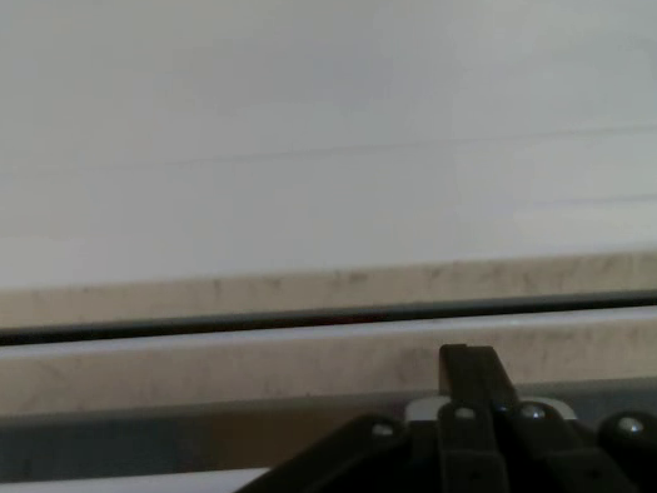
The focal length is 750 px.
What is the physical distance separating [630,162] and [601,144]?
1.1 centimetres

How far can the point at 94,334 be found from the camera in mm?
214

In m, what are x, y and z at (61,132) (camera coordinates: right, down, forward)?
(-0.091, -0.039, 0.262)

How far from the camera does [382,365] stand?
0.696 ft

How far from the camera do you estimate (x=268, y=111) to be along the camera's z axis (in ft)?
0.861

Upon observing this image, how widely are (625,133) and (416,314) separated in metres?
0.092

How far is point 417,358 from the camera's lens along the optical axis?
0.692 ft

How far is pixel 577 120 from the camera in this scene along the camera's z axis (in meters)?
0.247

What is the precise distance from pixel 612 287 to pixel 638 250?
0.012 meters

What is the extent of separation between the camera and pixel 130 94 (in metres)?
0.276

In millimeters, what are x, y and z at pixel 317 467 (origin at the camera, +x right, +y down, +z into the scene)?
(-2, 35, 121)

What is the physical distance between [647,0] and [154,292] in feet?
0.743

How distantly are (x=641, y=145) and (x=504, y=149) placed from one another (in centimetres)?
4.1

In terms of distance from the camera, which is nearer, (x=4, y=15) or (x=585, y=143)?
(x=585, y=143)

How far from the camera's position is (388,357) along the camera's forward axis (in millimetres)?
211

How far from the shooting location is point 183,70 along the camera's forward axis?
28.6 cm

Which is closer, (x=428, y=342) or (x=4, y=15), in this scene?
(x=428, y=342)

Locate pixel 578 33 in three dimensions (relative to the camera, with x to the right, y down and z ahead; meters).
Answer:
(0.094, -0.080, 0.288)

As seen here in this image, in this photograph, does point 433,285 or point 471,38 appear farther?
point 471,38

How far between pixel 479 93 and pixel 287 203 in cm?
8.4

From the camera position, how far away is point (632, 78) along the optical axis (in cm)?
26.3
